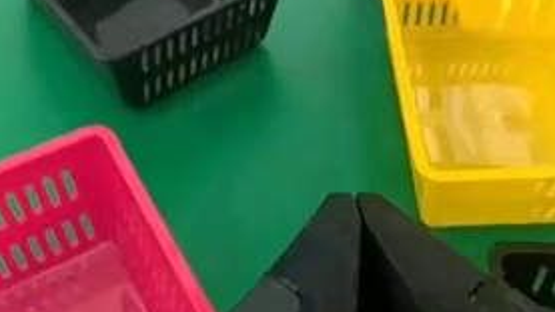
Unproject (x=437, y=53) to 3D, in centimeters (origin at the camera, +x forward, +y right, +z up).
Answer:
(33.6, 8.4, 5.4)

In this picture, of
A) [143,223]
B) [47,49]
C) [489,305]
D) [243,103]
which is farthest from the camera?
[47,49]

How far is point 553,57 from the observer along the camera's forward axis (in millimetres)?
330

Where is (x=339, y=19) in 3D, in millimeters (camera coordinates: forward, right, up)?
(358, 35, 77)

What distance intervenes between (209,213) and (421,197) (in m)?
0.090

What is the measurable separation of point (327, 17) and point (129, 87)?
12.4 cm

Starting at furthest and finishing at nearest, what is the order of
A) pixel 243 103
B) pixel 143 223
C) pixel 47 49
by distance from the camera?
pixel 47 49 > pixel 243 103 > pixel 143 223

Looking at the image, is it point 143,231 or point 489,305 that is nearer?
point 489,305

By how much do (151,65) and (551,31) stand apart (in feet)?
0.549

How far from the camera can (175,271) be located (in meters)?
0.206

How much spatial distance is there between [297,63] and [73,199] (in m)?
0.140

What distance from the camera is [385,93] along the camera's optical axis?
1.062 ft

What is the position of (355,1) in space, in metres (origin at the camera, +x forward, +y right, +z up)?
(0.368, 0.045, 0.089)

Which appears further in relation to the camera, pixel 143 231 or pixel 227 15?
pixel 227 15

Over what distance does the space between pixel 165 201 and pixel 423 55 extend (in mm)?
152

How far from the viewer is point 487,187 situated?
240 mm

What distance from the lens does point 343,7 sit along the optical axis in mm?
364

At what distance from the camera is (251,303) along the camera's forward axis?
0.226 feet

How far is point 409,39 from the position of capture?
0.343 metres

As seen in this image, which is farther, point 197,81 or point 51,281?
point 197,81

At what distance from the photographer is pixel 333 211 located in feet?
0.321

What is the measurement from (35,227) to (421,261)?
203 mm

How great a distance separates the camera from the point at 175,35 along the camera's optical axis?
28.3 cm
